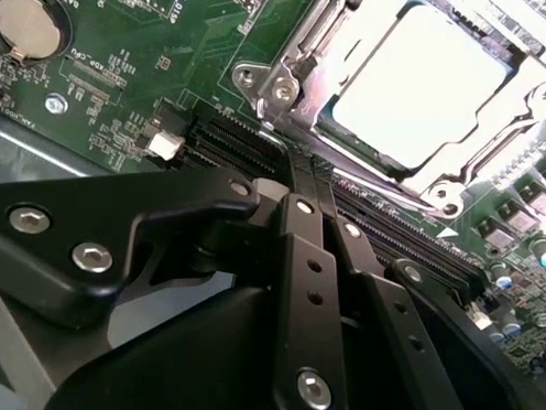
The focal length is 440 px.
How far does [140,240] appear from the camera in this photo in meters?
0.088

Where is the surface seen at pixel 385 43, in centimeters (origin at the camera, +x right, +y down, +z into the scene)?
(3.4, -4.8, 13.0)

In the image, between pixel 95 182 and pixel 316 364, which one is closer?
pixel 316 364

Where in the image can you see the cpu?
(418, 82)

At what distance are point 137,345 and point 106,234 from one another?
2.2cm

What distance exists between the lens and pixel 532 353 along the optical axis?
0.221 meters

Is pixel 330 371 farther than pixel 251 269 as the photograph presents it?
No

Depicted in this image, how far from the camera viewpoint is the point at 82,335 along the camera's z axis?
70mm

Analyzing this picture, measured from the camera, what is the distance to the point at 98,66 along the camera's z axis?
0.482ft

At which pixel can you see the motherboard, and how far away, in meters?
[171, 42], 0.141 meters

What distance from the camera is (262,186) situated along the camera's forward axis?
129 mm

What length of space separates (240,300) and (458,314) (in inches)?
2.27

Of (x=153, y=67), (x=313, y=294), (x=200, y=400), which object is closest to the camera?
(x=200, y=400)

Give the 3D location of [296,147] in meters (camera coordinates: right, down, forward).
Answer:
(0.009, -0.021, 0.158)

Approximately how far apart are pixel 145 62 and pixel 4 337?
103mm

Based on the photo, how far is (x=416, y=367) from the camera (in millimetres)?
76

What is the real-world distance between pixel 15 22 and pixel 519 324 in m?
0.241

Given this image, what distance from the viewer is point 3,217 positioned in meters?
0.070

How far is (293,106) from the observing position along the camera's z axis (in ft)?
0.477
